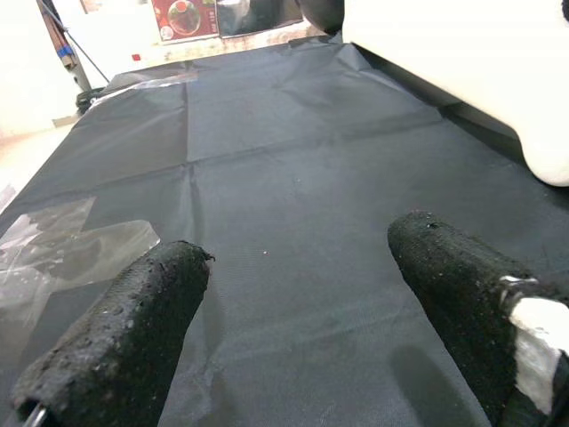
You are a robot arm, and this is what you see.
Operator: Identify whichever of pixel (210, 98) and pixel (35, 182) lies farther from the camera.
Robot: Pixel (210, 98).
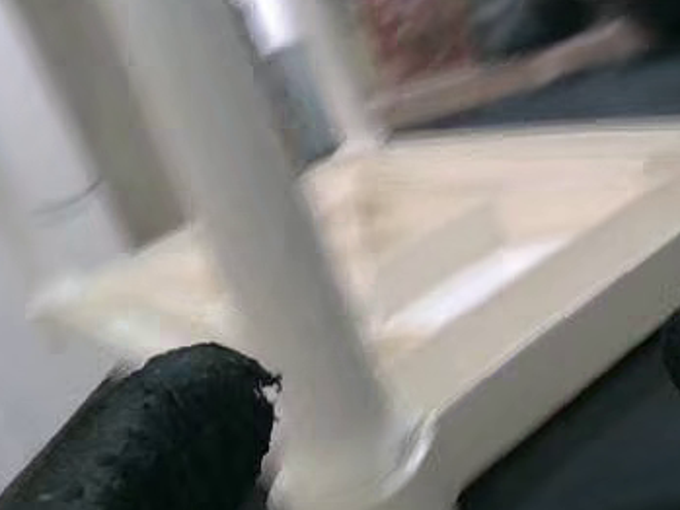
Operator: Identify whichever of pixel (400, 403) and pixel (234, 125) lies farther from the camera.
Robot: Pixel (400, 403).
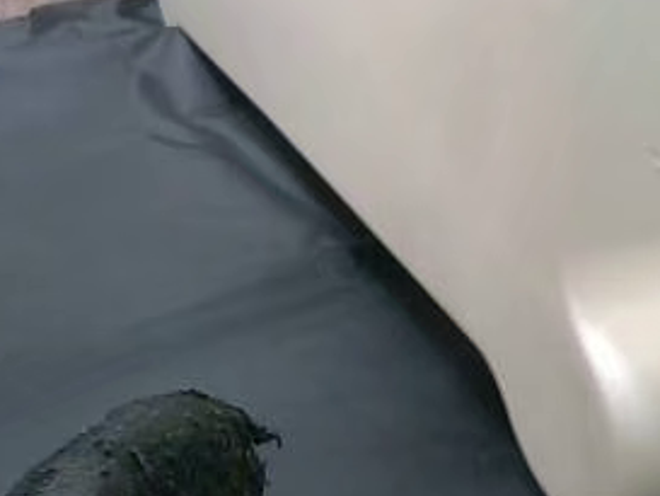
Operator: Identify whichever of pixel (274, 223) and pixel (637, 320) lies farther from the camera.
Robot: Pixel (274, 223).
